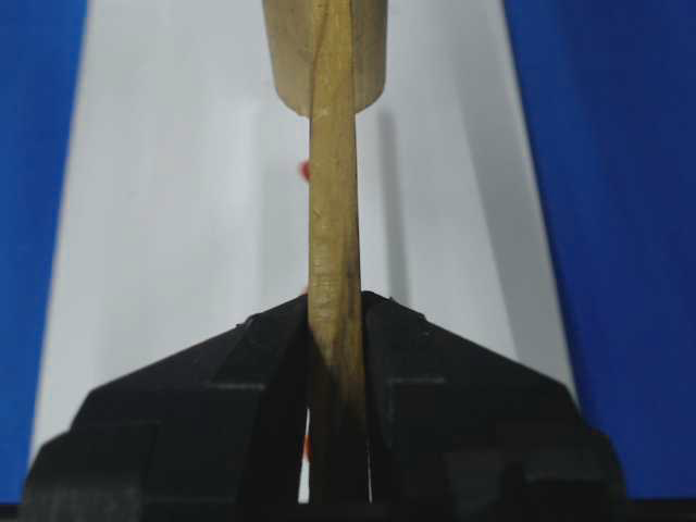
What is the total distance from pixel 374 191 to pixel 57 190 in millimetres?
144

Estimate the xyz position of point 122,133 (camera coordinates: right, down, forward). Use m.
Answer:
(-0.105, -0.066, 0.335)

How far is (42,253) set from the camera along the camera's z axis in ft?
0.999

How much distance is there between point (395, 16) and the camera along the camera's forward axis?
0.390m

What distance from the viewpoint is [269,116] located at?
34.9 cm

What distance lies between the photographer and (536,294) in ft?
1.070

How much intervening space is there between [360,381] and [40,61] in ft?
0.960

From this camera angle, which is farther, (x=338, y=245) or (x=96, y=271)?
(x=96, y=271)

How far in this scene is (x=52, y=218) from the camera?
0.312 m

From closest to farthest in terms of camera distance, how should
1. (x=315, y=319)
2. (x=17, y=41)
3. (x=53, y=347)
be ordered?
(x=315, y=319), (x=53, y=347), (x=17, y=41)

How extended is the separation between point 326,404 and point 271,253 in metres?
0.193

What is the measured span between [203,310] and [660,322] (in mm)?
202

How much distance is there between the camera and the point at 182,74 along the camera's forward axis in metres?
0.355

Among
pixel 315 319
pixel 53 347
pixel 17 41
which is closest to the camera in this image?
pixel 315 319

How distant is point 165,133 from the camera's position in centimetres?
33.9

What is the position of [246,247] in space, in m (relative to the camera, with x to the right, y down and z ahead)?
(-0.044, -0.011, 0.318)

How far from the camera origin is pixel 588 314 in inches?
12.77

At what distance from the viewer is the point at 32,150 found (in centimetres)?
32.6

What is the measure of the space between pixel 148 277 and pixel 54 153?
7.8cm

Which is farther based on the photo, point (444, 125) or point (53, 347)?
point (444, 125)

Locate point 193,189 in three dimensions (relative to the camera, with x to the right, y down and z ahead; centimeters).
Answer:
(-7.0, -3.8, 32.7)

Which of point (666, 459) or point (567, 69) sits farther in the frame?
point (567, 69)

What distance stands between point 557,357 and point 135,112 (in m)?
0.228
